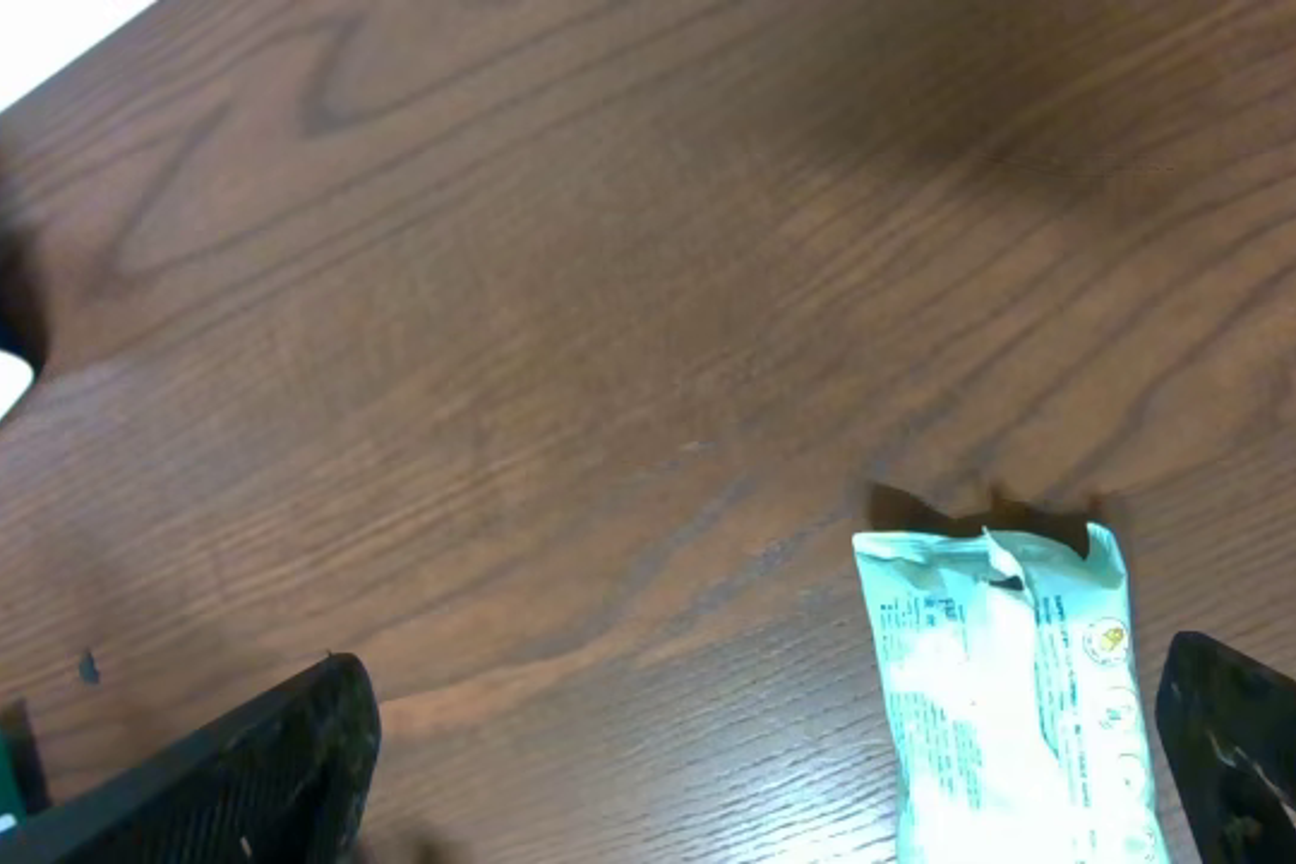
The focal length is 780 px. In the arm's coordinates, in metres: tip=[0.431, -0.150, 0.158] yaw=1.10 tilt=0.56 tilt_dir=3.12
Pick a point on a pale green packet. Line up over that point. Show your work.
Pale green packet: at (999, 613)
Going straight down, the gripper lands at: (877, 579)
Error right in the image ≈ 0.035 m
Error up in the image ≈ -0.007 m
Image right, in the arm's axes = (cos(yaw), sin(yaw)) = (cos(1.10), sin(1.10)) = (0.454, 0.891)
Image up, in the arm's axes = (-sin(yaw), cos(yaw)) = (-0.891, 0.454)
Move = error right × image right + error up × image up = 0.035 × (0.454, 0.891) + (-0.007) × (-0.891, 0.454) = (0.022, 0.028) m
New position = tip + move = (0.431, -0.150) + (0.022, 0.028) = (0.453, -0.122) m
Length of the move = √(0.022² + 0.028²) = 0.036 m
Lined up before the move (within 0.02 m)? 0.036 ≥ 0.02, so no
